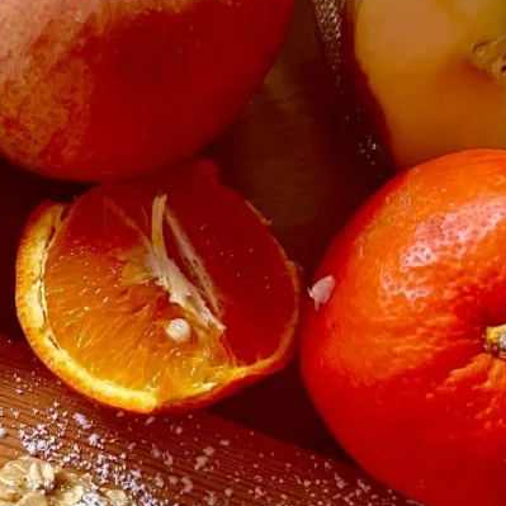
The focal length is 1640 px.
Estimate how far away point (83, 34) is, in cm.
30.5
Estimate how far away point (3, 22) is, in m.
0.309
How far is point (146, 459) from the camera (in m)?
0.357
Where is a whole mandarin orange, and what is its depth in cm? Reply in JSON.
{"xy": [474, 336], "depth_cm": 31.0}
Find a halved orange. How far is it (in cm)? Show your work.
Position in the image: (156, 292)
Edge pixels: (15, 279), (296, 301)
Size in the image = sqrt((296 - 15)**2 + (301 - 279)**2) = 282 px
Physical size ~ 5.8 cm
Depth = focal length * physical size / size in the image = 1640 * 5.8 / 282 = 33.7 cm
